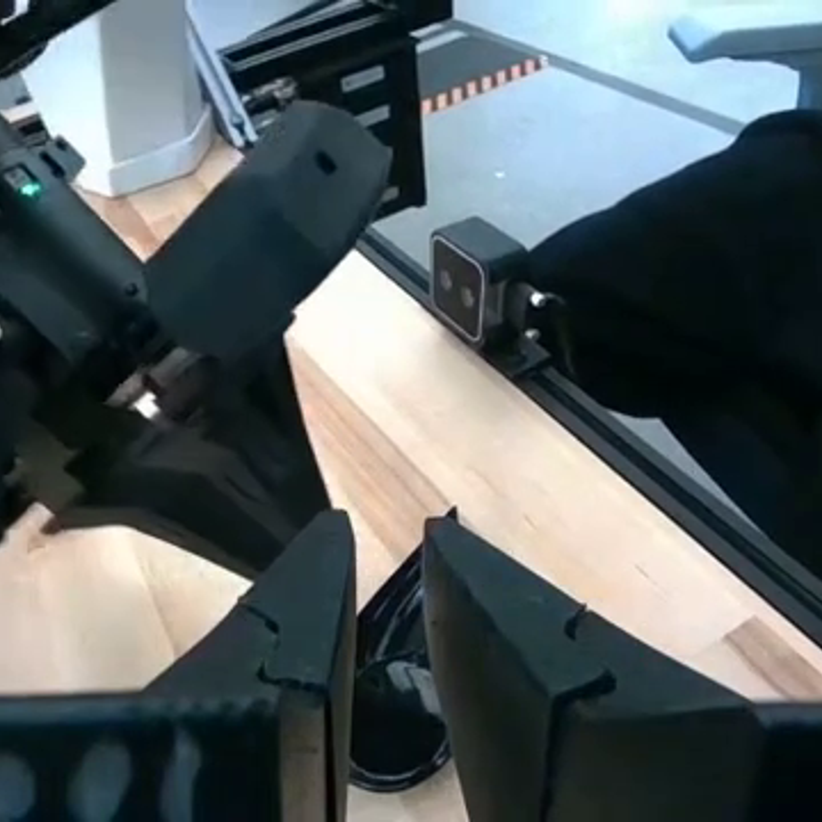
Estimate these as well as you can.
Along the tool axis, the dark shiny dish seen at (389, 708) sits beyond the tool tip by 3.6 inches.
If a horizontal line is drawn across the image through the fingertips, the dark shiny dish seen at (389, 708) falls below it.
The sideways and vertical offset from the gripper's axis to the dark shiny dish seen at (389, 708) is 0.4 inches to the right and 4.4 inches down.
